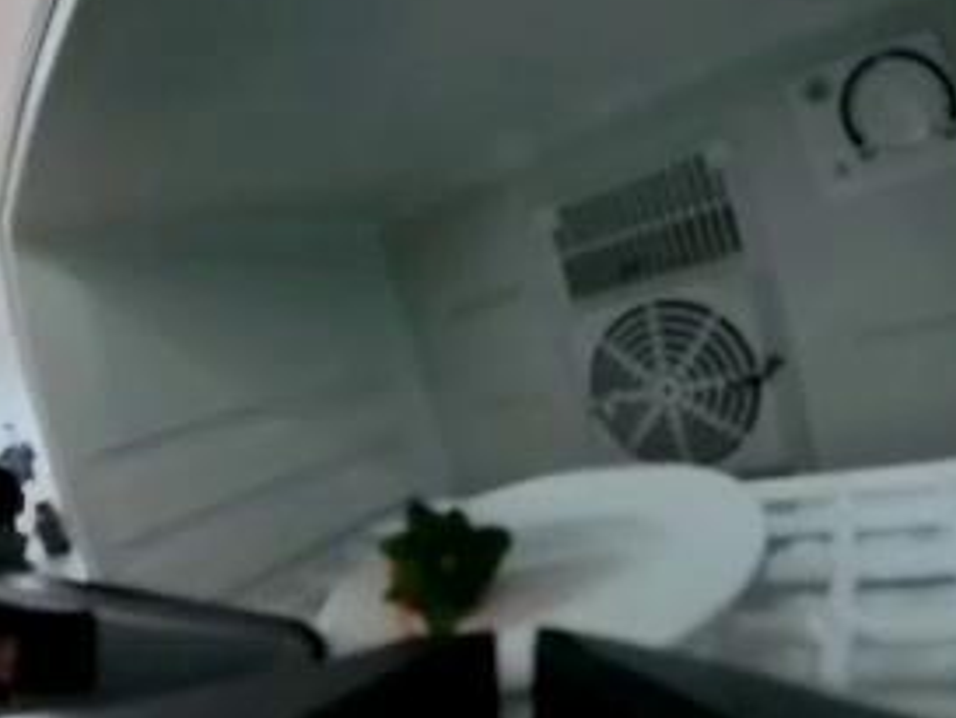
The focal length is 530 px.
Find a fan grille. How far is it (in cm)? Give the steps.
Pixel: (674, 366)
Opposite edges: (590, 381), (761, 381)
Size in the image = 761 − 590 = 171 px
True size ≈ 8.1 cm
Depth = focal length × true size / size in the image = 530 × 8.1 / 171 = 25.1 cm
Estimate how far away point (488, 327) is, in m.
0.30
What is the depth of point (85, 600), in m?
0.10
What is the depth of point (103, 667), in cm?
9.7
